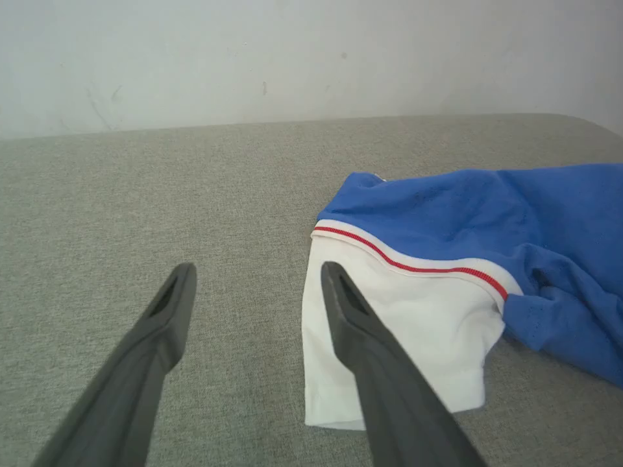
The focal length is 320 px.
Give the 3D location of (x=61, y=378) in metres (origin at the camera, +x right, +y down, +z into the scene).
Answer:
(-0.135, 0.080, 0.158)

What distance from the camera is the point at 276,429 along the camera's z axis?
16.6 cm

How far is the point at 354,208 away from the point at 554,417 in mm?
175

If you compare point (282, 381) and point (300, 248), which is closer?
point (282, 381)

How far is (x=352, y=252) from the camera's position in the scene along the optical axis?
0.231 metres

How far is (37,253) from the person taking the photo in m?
0.208

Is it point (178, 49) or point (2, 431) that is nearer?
point (2, 431)

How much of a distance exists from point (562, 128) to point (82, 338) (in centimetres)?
63.5

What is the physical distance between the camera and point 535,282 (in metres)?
0.214

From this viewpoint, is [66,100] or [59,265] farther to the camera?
[66,100]

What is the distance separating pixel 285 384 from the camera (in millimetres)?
178

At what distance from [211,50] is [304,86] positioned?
0.502ft

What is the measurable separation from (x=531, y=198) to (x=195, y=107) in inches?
17.59

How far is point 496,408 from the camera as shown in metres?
0.195

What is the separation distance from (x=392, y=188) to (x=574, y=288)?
128mm

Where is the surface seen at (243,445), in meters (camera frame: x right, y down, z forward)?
(-0.034, 0.107, 0.159)

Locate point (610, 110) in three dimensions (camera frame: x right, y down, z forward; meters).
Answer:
(0.655, -0.270, 0.741)

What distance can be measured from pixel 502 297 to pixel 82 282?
0.262 meters

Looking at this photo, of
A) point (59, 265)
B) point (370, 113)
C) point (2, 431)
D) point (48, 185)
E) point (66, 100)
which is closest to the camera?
point (2, 431)

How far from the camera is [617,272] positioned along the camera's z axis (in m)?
0.209

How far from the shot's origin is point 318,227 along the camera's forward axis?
24.4 centimetres

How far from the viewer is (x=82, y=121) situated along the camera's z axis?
0.441m

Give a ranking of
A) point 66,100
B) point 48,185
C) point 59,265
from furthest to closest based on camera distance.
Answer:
point 66,100 → point 48,185 → point 59,265
